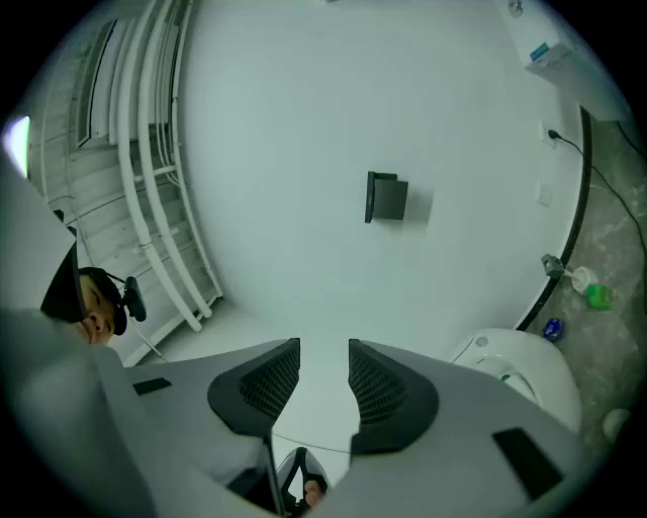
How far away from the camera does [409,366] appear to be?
61 mm

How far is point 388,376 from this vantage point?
6.2 cm

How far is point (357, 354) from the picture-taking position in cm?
9.4

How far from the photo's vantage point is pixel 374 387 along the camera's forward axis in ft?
0.239

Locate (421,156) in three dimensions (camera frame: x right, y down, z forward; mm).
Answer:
(165, -175, 207)

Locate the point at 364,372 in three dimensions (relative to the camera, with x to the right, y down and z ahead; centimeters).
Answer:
(2.6, 7.5, 8.4)

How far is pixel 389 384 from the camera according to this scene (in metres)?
0.061

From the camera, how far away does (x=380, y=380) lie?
6.8cm

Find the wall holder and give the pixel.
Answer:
(386, 197)

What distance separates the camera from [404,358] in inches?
2.76

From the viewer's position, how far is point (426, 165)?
210 millimetres
